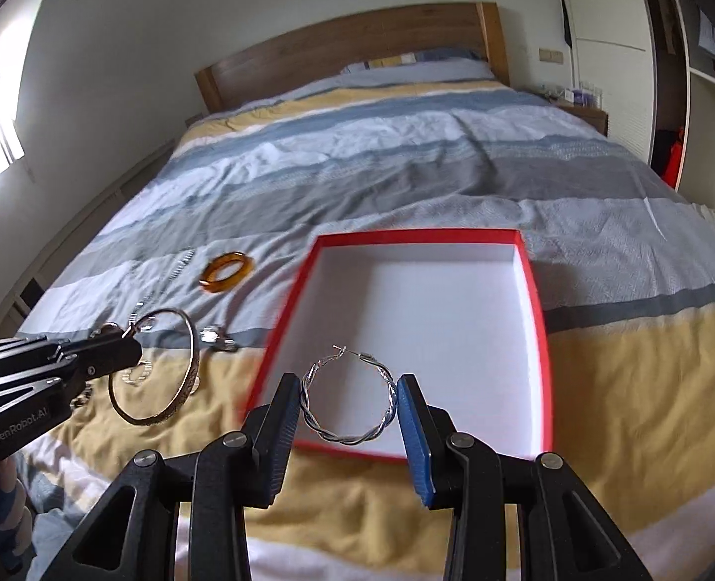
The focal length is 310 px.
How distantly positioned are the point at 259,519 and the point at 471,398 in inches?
7.09

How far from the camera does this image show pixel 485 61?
1234 mm

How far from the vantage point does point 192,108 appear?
165.0 cm

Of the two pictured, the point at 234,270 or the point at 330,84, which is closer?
the point at 234,270

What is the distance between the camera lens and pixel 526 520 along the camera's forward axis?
52 mm

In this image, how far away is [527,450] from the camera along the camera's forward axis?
16.4 cm

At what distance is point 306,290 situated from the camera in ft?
0.954

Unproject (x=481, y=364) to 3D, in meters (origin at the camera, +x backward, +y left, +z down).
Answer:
(-0.221, -0.097, 0.057)

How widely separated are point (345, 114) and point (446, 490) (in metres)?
1.132

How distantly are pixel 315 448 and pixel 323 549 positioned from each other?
7.4 cm

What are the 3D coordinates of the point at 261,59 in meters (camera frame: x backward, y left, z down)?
(-1.394, 0.565, -1.409)

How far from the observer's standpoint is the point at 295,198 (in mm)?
502

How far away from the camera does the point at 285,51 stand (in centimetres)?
136.0

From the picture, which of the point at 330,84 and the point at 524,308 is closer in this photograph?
the point at 524,308

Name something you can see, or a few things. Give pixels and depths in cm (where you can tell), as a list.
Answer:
- box [537,313]: 19.8 cm
- twisted silver hoop earring [349,402]

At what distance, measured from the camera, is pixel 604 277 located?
0.233m

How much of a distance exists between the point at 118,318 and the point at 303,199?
0.371 meters

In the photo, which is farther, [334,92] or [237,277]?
[334,92]
